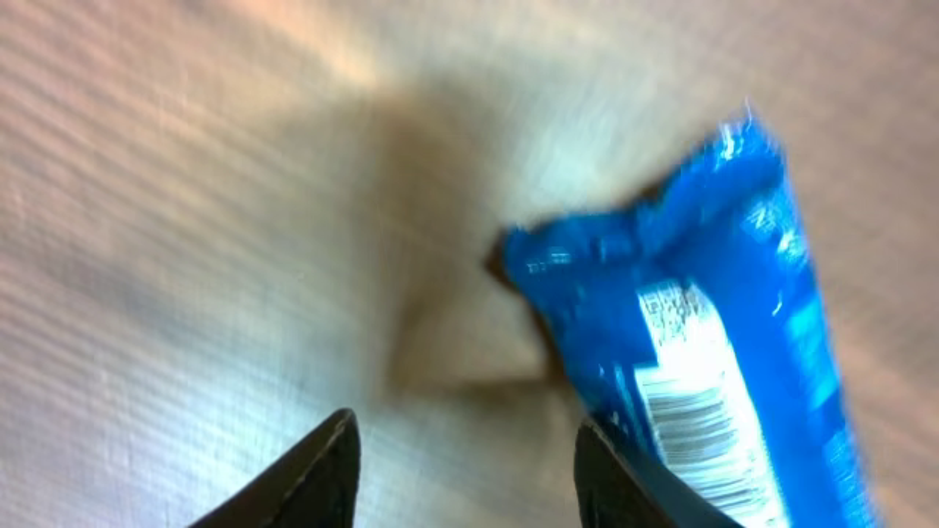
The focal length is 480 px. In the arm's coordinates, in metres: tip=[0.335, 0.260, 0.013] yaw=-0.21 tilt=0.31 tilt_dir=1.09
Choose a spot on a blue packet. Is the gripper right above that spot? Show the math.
Blue packet: pixel (704, 338)
Going straight down, the gripper lands at: (457, 394)
Offset right in the picture ≈ 0.048 m
Offset up in the picture ≈ 0.019 m
Picture right, in the arm's axes = (cos(yaw), sin(yaw)) = (cos(-0.21), sin(-0.21)) = (0.978, -0.208)
Picture up, in the arm's axes = (-sin(yaw), cos(yaw)) = (0.208, 0.978)
Move = offset right · picture right + offset up · picture up = 0.048 · (0.978, -0.208) + 0.019 · (0.208, 0.978) = (0.051, 0.009) m
Target = tip + move = (0.335, 0.260) + (0.051, 0.009) = (0.386, 0.269) m
Distance to move = √(0.051² + 0.009²) = 0.052 m
Lined up (within 0.02 m)? 0.052 ≥ 0.02, so no
